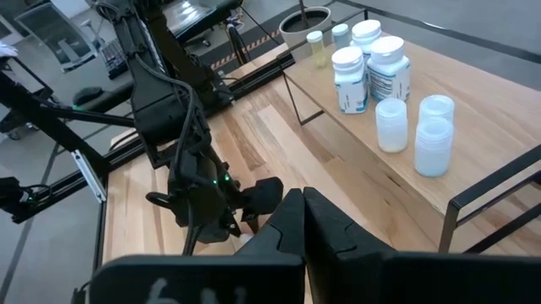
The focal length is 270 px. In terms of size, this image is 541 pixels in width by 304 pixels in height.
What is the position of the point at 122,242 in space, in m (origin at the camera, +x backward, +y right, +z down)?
(-0.592, -0.333, 0.192)

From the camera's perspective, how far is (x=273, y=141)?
64.6 cm

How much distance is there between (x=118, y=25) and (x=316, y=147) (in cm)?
40.7

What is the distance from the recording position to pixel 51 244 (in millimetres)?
1995

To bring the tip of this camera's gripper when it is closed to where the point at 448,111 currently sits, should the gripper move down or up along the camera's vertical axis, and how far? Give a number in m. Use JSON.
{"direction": "up", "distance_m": 0.062}

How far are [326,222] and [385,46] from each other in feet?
1.091

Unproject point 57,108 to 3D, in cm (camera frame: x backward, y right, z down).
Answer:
(-65.5, -52.5, -11.2)

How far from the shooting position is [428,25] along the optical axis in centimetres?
234.8

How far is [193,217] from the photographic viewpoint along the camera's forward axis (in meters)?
0.322

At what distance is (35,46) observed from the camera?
4.054 meters

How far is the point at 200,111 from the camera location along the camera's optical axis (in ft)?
1.175

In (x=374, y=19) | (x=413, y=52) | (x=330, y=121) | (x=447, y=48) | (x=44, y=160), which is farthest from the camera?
(x=44, y=160)

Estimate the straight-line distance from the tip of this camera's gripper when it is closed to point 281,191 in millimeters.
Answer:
321

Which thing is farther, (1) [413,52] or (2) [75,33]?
(2) [75,33]

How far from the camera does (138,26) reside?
38.0cm

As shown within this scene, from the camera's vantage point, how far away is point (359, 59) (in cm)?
35.0

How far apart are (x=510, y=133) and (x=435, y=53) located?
0.183m

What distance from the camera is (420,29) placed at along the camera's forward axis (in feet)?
7.774

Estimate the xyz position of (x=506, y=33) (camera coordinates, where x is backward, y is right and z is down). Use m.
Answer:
(-1.976, 1.690, -0.887)

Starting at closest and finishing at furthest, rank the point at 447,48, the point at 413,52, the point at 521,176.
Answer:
1. the point at 521,176
2. the point at 413,52
3. the point at 447,48

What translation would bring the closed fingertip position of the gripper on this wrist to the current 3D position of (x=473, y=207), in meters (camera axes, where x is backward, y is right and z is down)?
(-0.135, 0.169, 0.029)

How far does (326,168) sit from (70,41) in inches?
160.11

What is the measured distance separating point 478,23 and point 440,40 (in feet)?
1.019

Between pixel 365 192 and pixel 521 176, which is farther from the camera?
pixel 365 192

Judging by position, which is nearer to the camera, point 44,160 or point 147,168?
point 147,168

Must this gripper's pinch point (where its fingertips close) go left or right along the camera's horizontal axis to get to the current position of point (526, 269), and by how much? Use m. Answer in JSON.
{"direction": "right", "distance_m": 0.022}

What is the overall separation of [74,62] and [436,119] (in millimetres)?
4275
